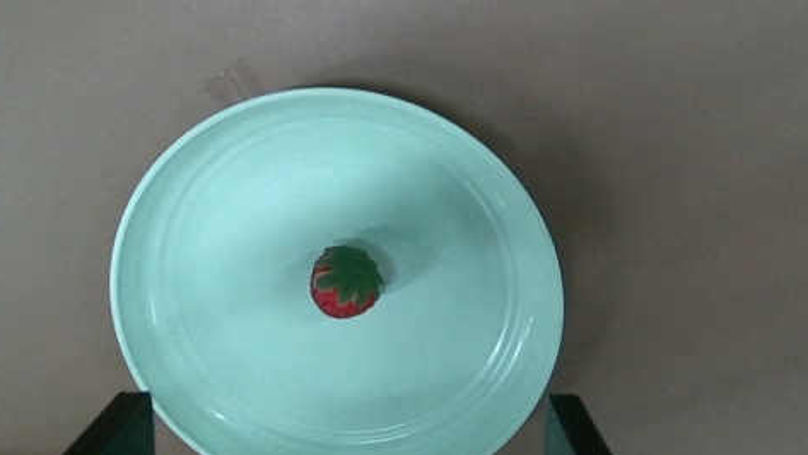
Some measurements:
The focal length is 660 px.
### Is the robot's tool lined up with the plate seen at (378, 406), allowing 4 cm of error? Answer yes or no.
no

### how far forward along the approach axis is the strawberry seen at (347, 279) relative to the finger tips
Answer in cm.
The strawberry seen at (347, 279) is 11.6 cm ahead.

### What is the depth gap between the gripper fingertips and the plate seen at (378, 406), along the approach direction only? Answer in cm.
Roughly 14.6 cm.

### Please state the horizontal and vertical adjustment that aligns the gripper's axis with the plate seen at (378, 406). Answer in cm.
Move the gripper 0.3 cm right and 6.9 cm down.

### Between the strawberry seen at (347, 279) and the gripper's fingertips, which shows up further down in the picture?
In the picture, the gripper's fingertips appear further down.

